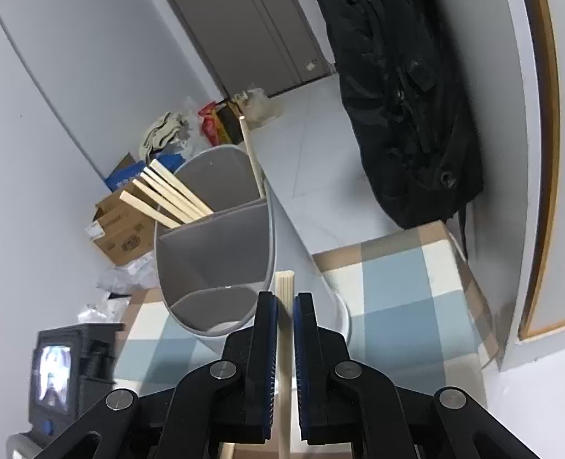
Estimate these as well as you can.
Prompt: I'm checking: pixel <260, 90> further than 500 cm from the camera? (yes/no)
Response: No.

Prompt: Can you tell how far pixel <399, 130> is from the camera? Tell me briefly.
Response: It's about 37 cm away.

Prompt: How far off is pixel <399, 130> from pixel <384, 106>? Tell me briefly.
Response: Around 4 cm.

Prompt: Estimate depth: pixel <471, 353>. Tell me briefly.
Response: Roughly 21 cm.

